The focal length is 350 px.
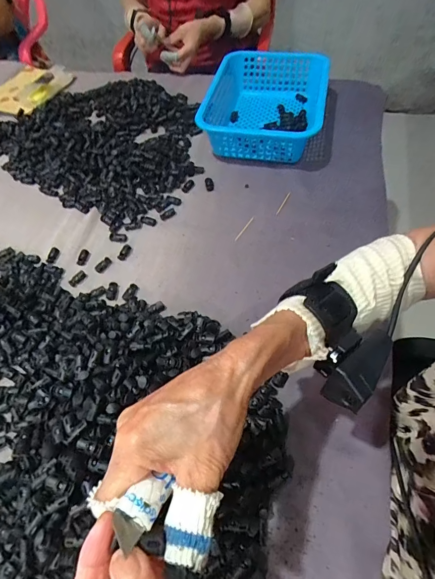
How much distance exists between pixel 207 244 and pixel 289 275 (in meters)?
0.144

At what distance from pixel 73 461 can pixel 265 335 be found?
23.1 cm

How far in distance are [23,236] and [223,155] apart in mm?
394

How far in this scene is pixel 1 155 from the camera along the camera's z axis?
2.418 ft

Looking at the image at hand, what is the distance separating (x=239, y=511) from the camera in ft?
1.085

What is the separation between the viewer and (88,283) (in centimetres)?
53.5

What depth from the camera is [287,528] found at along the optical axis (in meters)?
0.348

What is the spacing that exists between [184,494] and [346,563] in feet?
0.806

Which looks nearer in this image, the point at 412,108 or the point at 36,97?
the point at 36,97

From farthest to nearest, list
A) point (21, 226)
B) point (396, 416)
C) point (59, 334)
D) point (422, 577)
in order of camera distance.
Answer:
point (21, 226) → point (59, 334) → point (396, 416) → point (422, 577)

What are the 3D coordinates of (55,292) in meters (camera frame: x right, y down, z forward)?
(-0.238, 0.005, 0.517)

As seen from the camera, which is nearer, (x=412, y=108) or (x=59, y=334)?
(x=59, y=334)

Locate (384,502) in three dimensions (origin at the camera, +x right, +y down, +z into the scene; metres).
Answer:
(0.166, 0.212, 0.350)

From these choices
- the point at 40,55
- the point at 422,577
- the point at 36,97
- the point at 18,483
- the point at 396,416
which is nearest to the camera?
the point at 422,577

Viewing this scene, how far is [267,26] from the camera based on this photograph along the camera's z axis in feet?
3.318

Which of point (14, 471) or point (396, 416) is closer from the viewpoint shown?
point (14, 471)

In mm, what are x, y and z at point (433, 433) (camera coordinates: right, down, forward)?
(213, 142, 347)

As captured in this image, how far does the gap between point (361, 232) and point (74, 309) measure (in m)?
0.457

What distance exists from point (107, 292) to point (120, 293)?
1.8 cm

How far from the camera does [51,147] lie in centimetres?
70.3

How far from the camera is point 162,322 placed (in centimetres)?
45.4

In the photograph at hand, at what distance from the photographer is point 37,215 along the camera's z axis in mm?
634

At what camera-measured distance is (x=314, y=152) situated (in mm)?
672
